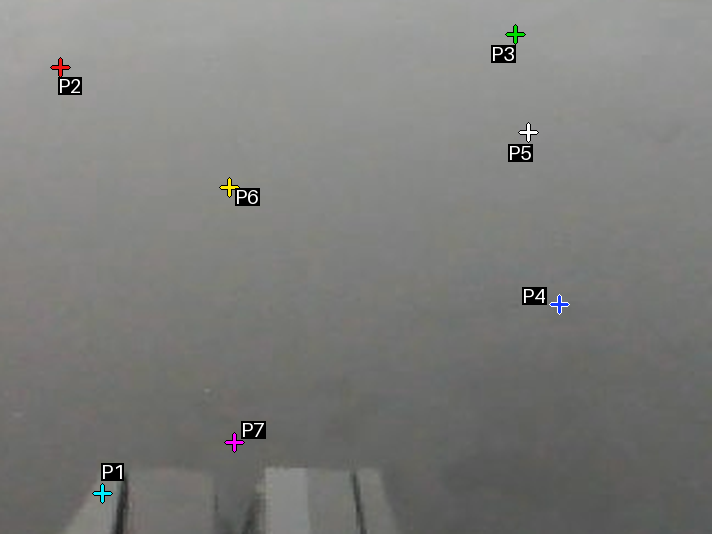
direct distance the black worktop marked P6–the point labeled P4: 13 cm
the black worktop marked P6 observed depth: 41 cm
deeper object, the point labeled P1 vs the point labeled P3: The point labeled P3
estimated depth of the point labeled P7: 29 cm
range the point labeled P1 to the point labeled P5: 35 cm
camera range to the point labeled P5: 44 cm
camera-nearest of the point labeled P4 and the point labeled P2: The point labeled P4
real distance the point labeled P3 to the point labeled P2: 21 cm
